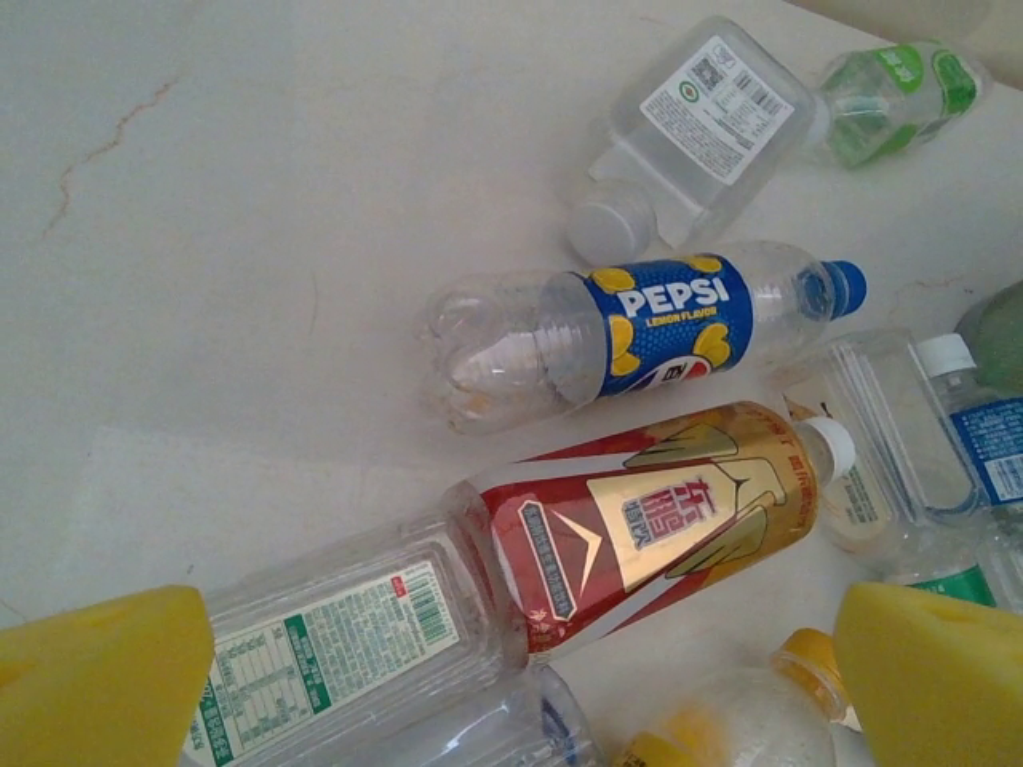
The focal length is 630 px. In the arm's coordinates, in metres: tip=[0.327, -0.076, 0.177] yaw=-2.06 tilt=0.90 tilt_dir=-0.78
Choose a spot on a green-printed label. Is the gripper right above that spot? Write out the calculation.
Green-printed label: pixel (328, 647)
Going straight down, the gripper lands at: (404, 633)
Gap right in the picture ≈ -0.021 m
Gap up in the picture ≈ -0.005 m
Picture right, in the arm's axes = (cos(yaw), sin(yaw)) = (cos(-2.06), sin(-2.06)) = (-0.470, -0.883)
Picture up, in the arm's axes = (-sin(yaw), cos(yaw)) = (0.883, -0.470)
Move = gap right × picture right + gap up × picture up = -0.021 × (-0.470, -0.883) + (-0.005) × (0.883, -0.470) = (0.005, 0.021) m
Target = tip + move = (0.327, -0.076) + (0.005, 0.021) = (0.332, -0.055) m
Distance to move = √(0.005² + 0.021²) = 0.022 m
Lined up (within 0.02 m)? 0.022 ≥ 0.02, so no
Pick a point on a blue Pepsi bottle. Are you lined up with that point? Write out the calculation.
Blue Pepsi bottle: pixel (640, 328)
Going straight down, the gripper lands at: (404, 633)
Gap right in the picture ≈ 0.086 m
Gap up in the picture ≈ 0.113 m
Picture right, in the arm's axes = (cos(yaw), sin(yaw)) = (cos(-2.06), sin(-2.06)) = (-0.470, -0.883)
Picture up, in the arm's axes = (-sin(yaw), cos(yaw)) = (0.883, -0.470)
Move = gap right × picture right + gap up × picture up = 0.086 × (-0.470, -0.883) + 0.113 × (0.883, -0.470) = (0.059, -0.129) m
Target = tip + move = (0.327, -0.076) + (0.059, -0.129) = (0.386, -0.205) m
Distance to move = √(0.059² + (-0.129)²) = 0.142 m
Lined up (within 0.02 m)? 0.142 ≥ 0.02, so no
